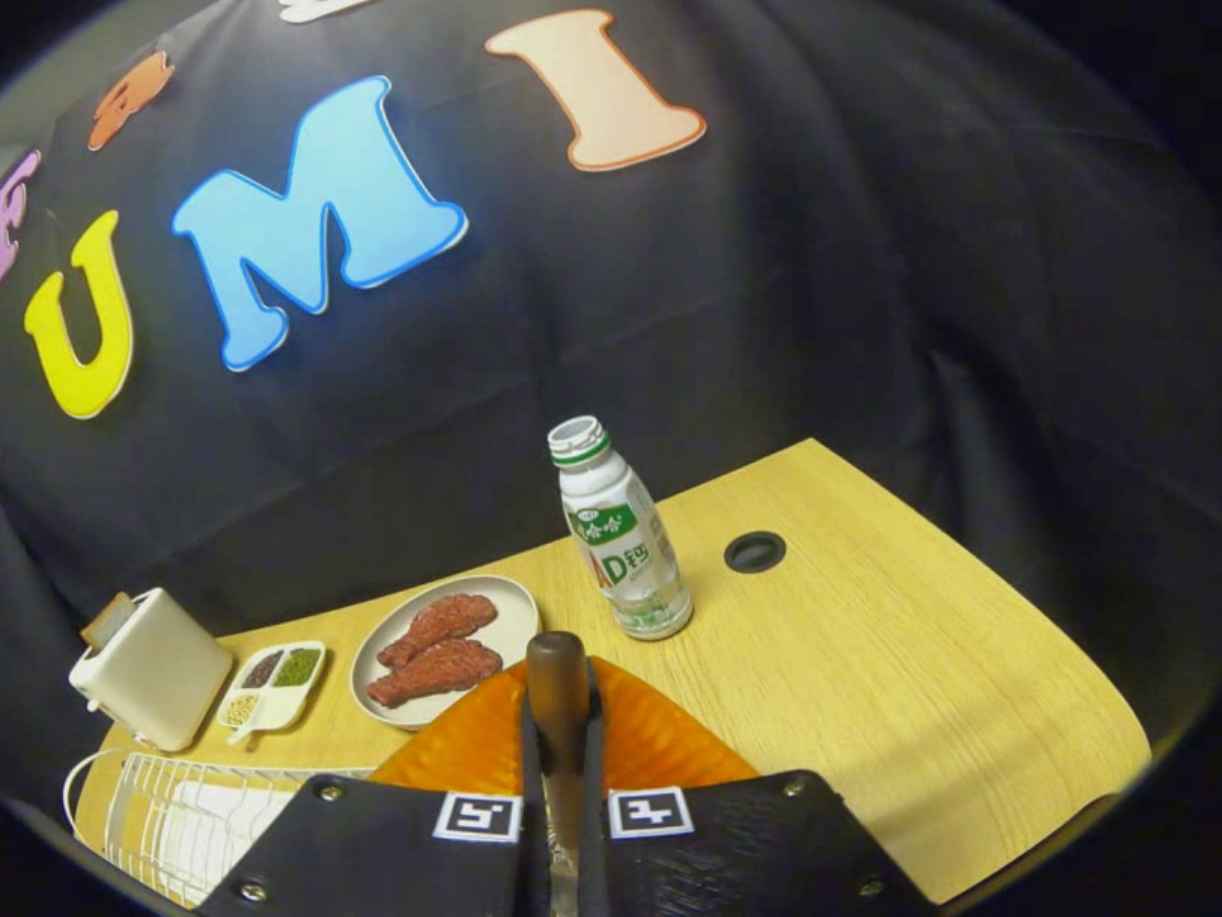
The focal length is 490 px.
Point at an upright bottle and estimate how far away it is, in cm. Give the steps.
Pixel: (622, 533)
Opposite edges: (579, 547), (655, 510)
Apparent span = √((655 − 579)² + (547 − 510)²) = 85 px
True span ≈ 5.7 cm
Depth = focal length × true span / apparent span = 490 × 5.7 / 85 = 32.9 cm
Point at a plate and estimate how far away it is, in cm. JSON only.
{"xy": [396, 627], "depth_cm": 47.3}
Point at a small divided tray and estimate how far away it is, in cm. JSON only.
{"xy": [274, 685], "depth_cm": 43.2}
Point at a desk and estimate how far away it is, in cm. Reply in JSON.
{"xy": [914, 660], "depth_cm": 23.8}
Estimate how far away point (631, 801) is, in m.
0.064
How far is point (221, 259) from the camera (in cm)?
42.8
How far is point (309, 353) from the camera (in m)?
0.486
